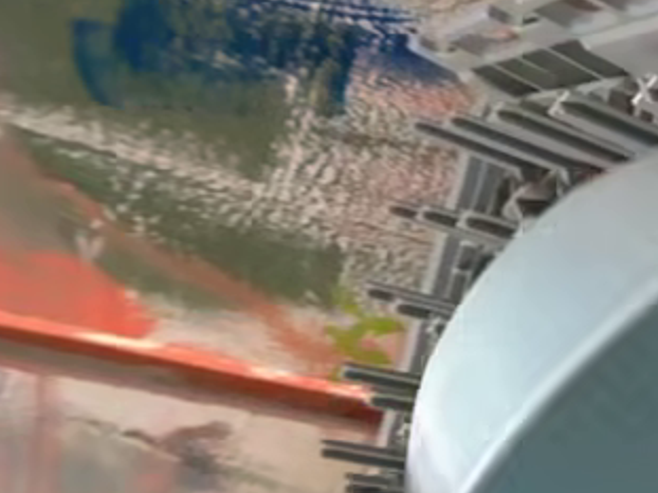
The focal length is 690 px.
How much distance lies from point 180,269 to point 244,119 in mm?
121

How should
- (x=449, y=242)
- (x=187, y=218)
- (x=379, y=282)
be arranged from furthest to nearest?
1. (x=379, y=282)
2. (x=187, y=218)
3. (x=449, y=242)

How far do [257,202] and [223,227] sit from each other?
0.032m

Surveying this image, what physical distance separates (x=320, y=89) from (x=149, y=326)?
0.720 feet

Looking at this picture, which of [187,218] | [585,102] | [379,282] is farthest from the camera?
[379,282]

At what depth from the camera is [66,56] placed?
0.485 meters

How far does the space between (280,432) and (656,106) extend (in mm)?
423

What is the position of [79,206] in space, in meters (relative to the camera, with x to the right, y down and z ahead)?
(-0.174, -0.028, 0.502)

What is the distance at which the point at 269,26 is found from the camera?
0.514m

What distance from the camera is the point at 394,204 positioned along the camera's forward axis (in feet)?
1.814

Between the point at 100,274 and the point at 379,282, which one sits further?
the point at 379,282

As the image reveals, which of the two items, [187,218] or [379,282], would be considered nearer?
[187,218]

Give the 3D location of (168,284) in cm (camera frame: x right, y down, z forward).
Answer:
(-11.8, 2.9, 52.4)

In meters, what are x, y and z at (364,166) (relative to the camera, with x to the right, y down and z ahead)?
(0.029, -0.063, 0.543)

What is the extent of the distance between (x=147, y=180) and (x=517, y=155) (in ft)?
0.867

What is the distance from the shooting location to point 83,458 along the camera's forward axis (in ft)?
1.733

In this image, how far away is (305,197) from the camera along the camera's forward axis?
53.7cm

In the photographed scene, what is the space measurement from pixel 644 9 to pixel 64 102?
37.5 cm

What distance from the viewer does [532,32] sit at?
1.136 ft

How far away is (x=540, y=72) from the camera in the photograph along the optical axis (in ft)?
1.322

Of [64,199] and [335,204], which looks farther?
[335,204]

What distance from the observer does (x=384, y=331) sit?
569 mm

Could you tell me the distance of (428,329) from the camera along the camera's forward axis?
0.483 meters
